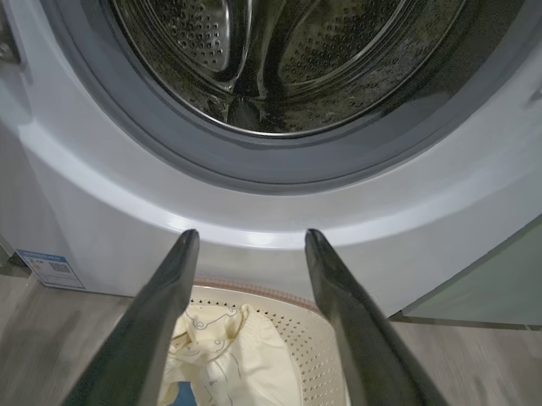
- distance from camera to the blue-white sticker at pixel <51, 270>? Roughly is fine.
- approximately 388 mm
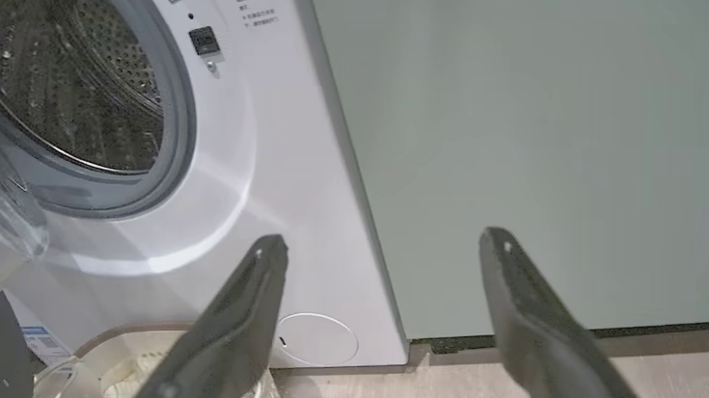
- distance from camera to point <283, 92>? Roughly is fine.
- approximately 414 mm
